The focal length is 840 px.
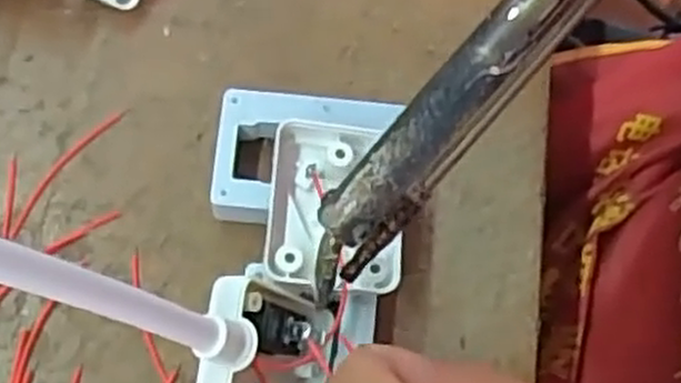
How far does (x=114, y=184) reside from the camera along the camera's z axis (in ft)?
0.875

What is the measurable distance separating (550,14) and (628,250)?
189mm

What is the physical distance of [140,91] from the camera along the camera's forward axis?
277 millimetres

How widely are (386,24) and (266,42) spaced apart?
4.3cm

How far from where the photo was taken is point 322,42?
292 millimetres

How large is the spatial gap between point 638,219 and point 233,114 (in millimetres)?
188

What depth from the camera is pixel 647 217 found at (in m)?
0.358

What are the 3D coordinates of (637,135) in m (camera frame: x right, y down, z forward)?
(0.132, -0.025, 0.390)

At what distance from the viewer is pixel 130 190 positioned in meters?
0.266

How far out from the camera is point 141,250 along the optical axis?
0.852 ft

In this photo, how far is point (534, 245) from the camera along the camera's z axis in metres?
0.276

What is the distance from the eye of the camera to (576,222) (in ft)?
1.275

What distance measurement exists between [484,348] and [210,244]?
0.299 feet

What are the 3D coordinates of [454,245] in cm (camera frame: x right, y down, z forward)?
(3.6, 1.7, 27.0)

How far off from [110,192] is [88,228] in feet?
0.046

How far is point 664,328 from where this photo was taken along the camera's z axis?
31.6 centimetres

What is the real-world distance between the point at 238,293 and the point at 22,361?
77 mm

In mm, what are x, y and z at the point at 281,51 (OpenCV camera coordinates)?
(-21, -48, 289)
